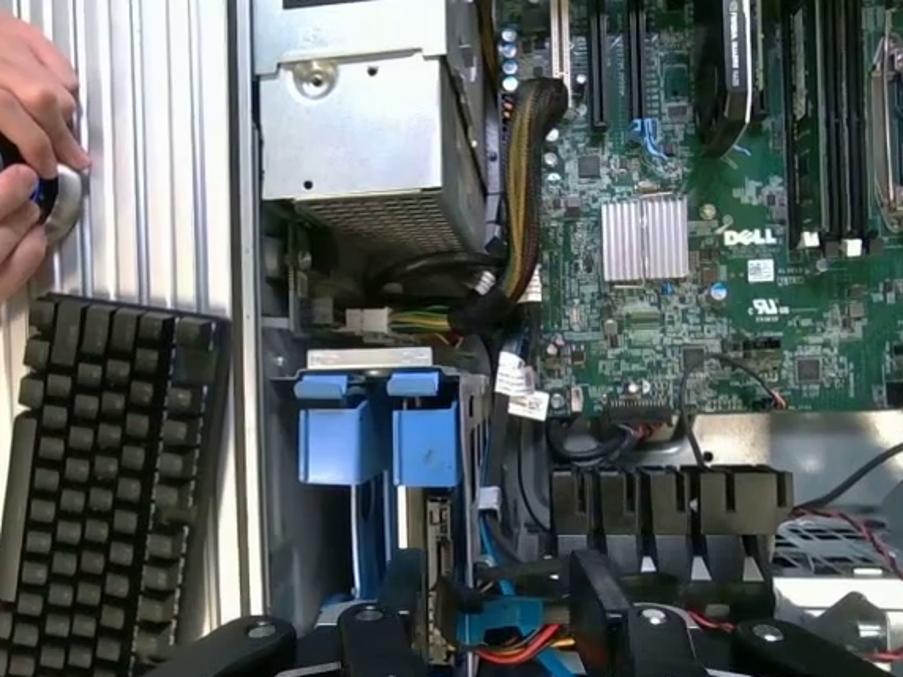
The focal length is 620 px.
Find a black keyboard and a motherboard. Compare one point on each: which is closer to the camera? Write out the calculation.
Black keyboard: pixel (123, 390), depth ≈ 37.1 cm
Motherboard: pixel (779, 240), depth ≈ 32.7 cm
Compare the depths: 32.7 < 37.1
Closer: motherboard
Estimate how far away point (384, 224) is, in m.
0.248
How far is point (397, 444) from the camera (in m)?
0.213
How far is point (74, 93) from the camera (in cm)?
40.2
